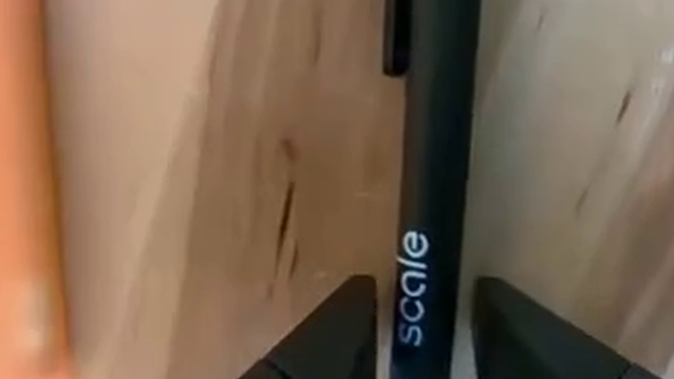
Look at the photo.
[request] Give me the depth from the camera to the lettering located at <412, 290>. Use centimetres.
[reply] Looks like 10 centimetres.
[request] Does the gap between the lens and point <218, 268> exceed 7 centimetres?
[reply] Yep.
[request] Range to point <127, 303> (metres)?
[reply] It's roughly 0.12 metres from the lens.
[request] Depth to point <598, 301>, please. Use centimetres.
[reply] It's 11 centimetres away.
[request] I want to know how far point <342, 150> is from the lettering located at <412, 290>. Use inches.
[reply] I'd say 1 inch.
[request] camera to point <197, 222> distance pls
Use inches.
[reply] It's 5 inches away.
